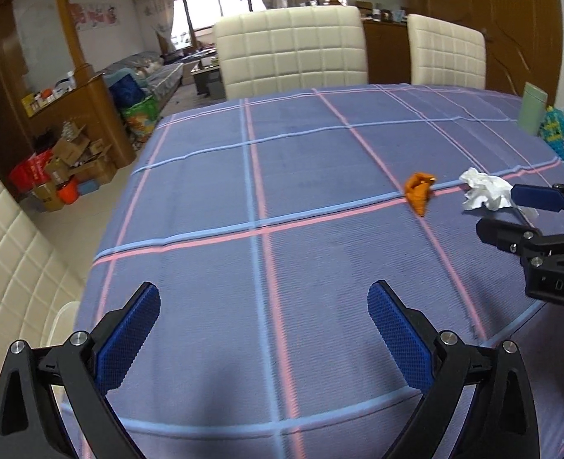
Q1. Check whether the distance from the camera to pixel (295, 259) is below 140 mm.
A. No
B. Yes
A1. A

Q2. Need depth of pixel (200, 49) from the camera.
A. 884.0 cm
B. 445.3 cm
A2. B

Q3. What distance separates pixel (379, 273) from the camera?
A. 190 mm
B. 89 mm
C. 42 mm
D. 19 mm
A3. A

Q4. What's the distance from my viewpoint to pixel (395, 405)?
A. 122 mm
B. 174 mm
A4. A

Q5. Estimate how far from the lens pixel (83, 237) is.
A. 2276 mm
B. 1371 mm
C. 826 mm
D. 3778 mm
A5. B

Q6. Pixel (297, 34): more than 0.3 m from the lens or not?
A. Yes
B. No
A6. A

